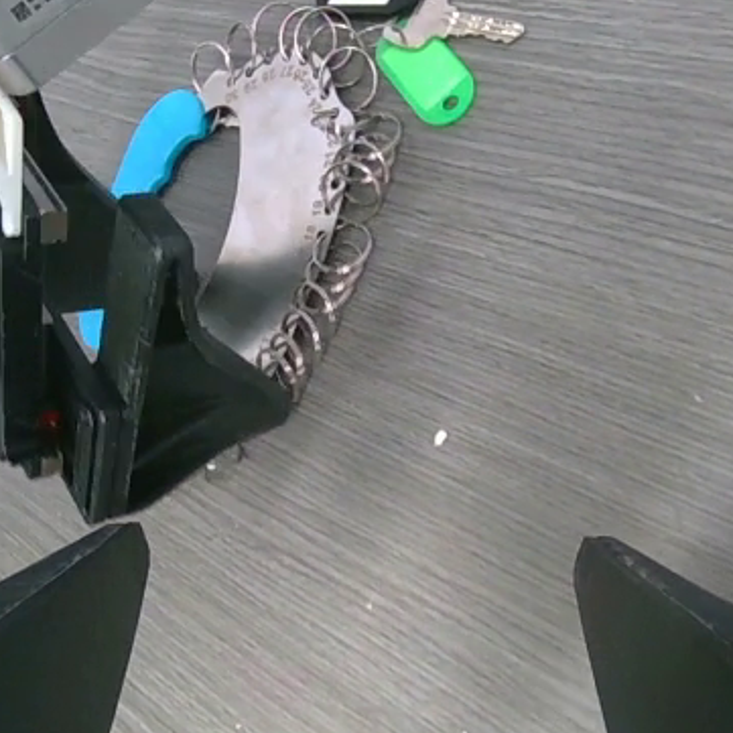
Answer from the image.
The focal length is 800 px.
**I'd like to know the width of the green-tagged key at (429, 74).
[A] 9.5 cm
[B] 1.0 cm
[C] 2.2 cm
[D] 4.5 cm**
[C] 2.2 cm

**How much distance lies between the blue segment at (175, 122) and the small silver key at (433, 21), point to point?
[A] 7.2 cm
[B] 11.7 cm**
[B] 11.7 cm

